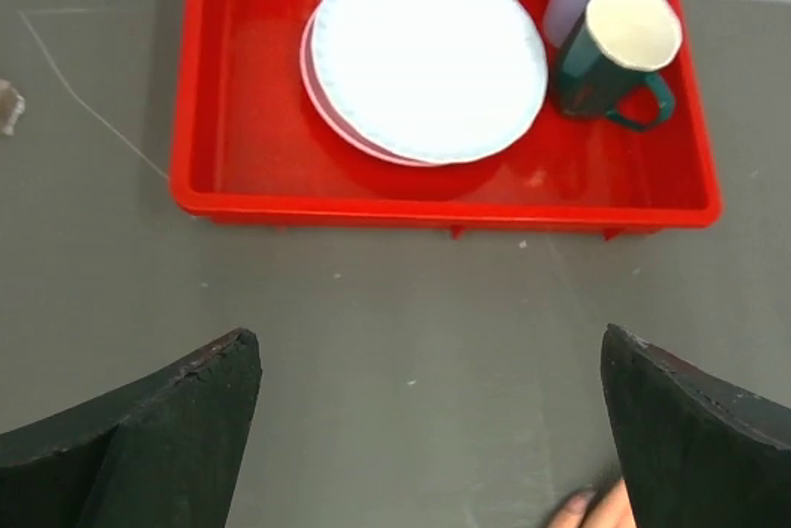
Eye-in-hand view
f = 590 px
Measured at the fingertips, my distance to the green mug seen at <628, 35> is 42 cm.
